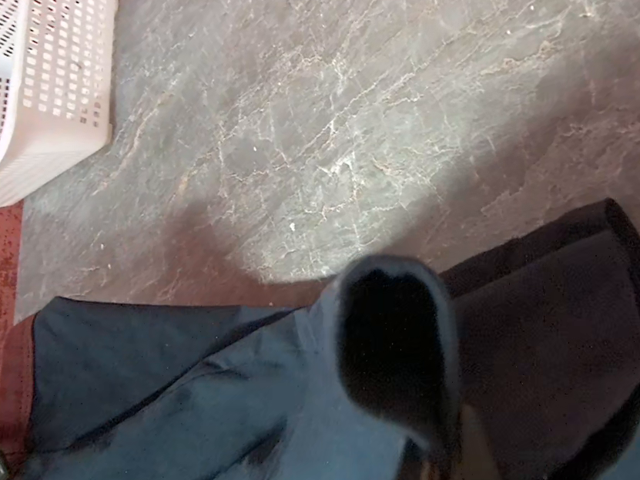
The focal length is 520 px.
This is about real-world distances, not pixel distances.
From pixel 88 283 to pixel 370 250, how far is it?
410 millimetres

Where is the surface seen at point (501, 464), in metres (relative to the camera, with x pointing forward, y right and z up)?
(0.215, 0.075, -0.084)

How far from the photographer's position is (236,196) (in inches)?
17.91

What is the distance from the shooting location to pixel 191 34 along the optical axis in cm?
53.3

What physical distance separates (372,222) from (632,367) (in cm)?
17.8

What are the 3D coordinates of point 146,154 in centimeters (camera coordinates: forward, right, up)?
(57.6, -17.0, 8.7)

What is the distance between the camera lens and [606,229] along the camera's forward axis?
22.3 cm

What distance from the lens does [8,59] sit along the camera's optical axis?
834 millimetres

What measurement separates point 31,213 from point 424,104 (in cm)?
64.9

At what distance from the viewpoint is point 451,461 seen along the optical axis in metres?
0.083

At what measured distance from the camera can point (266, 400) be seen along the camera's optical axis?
34.1cm

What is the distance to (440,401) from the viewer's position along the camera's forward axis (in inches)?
3.69

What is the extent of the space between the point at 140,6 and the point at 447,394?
0.638 metres

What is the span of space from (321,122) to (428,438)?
1.044ft

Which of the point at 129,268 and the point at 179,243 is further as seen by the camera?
the point at 129,268

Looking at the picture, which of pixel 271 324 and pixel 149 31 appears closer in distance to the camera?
pixel 271 324

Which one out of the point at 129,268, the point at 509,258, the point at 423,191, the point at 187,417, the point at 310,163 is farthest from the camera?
the point at 129,268

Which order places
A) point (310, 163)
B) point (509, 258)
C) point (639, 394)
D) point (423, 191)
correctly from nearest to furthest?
point (639, 394), point (509, 258), point (423, 191), point (310, 163)

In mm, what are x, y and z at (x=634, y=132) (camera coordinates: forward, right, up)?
(219, 149, 46)

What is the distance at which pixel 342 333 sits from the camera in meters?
0.103

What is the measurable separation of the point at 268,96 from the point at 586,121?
269 mm

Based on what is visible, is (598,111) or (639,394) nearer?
(639,394)

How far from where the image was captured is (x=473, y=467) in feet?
0.264
